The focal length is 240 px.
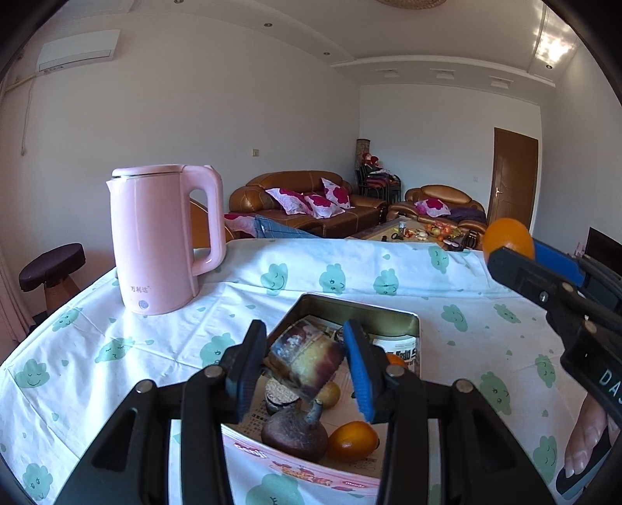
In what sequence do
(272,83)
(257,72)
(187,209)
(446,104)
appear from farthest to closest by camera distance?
(446,104), (272,83), (257,72), (187,209)

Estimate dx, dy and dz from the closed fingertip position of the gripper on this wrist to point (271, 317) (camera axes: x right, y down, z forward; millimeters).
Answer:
(-44, 35, 186)

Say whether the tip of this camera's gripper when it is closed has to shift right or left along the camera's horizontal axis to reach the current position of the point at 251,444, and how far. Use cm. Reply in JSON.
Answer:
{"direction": "left", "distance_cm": 3.4}

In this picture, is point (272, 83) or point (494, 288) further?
point (272, 83)

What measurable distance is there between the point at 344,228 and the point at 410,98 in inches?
123.12

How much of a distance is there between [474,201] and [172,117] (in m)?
4.105

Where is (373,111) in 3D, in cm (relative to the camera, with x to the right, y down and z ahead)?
(130.9, -295.1, 370.5)

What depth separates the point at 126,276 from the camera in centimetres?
27.8

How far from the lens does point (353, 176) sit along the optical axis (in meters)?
4.100

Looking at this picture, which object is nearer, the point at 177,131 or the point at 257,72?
the point at 177,131

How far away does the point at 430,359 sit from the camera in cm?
24.1

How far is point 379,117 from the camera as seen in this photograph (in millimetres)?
3691

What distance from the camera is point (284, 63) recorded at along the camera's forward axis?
7.554 ft

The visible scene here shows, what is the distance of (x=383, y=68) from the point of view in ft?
8.981

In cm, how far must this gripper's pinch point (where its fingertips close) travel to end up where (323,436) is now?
8.6

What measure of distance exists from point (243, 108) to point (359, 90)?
9.560 feet

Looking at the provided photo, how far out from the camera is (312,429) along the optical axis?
0.439 feet

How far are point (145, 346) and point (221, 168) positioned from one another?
2.359m

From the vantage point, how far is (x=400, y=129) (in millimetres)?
3534

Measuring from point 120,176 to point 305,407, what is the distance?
13.79 inches

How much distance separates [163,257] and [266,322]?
0.173 metres

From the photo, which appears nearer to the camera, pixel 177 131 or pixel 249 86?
pixel 177 131

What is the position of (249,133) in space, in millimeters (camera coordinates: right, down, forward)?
(-615, -1499, 2335)

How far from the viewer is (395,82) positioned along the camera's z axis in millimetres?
3196

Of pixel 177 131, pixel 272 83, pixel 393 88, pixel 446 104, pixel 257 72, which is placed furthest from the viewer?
pixel 393 88

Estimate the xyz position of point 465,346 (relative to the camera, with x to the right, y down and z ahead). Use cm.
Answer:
(21.7, 10.8, 25.2)

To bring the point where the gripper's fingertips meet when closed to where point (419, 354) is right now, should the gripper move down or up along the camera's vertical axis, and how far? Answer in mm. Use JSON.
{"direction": "down", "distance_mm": 49}
